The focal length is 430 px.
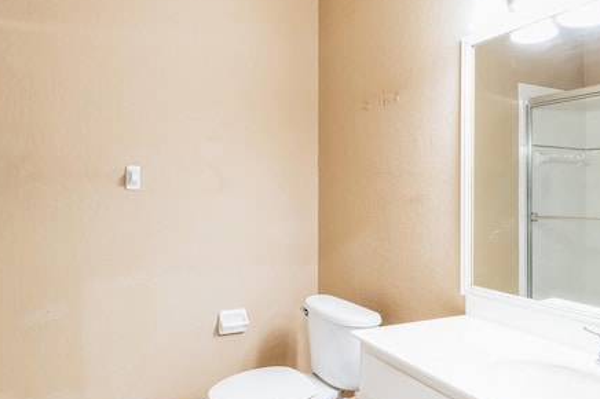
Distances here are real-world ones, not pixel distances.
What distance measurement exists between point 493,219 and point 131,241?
5.10ft

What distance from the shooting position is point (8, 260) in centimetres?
178

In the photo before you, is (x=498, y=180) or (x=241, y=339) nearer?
(x=498, y=180)

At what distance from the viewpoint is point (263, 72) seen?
2315 mm

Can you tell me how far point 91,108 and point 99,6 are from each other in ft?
1.58

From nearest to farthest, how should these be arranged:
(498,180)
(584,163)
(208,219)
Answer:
(584,163), (498,180), (208,219)

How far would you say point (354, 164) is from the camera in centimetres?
216

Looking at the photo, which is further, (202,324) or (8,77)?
(202,324)

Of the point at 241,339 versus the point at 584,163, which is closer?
the point at 584,163

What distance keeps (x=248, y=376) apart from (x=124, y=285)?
28.4 inches

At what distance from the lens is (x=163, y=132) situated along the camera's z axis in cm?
206

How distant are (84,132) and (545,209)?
1.85 metres

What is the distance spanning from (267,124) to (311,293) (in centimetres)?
99

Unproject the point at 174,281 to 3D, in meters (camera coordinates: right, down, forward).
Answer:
(-0.63, 0.41, 2.11)

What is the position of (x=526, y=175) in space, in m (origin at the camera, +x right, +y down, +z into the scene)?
(0.72, -0.08, 1.44)

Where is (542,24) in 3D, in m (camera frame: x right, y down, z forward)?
(0.74, -0.54, 1.36)

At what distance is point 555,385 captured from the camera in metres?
1.16

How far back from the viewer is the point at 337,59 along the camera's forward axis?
2279 millimetres

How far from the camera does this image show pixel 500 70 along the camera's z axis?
4.93 ft

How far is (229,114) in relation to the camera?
87.6 inches

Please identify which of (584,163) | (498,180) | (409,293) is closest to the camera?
(584,163)

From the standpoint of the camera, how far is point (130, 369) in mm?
2021

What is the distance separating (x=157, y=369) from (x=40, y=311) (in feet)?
2.01
